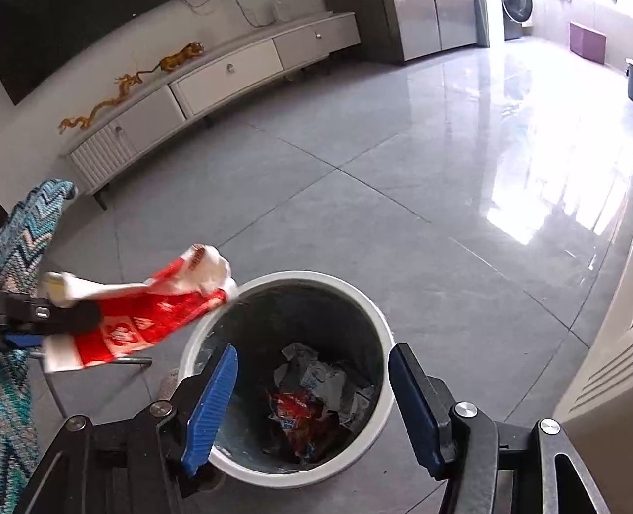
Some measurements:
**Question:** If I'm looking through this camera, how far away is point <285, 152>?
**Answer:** The camera is 110 cm from point <285, 152>.

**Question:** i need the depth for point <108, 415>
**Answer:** About 58 cm from the camera.

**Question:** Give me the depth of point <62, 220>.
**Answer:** It's roughly 144 cm from the lens.

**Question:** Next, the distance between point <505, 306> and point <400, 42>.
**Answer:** Close to 160 cm.

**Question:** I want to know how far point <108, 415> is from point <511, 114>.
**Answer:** I get 175 cm.

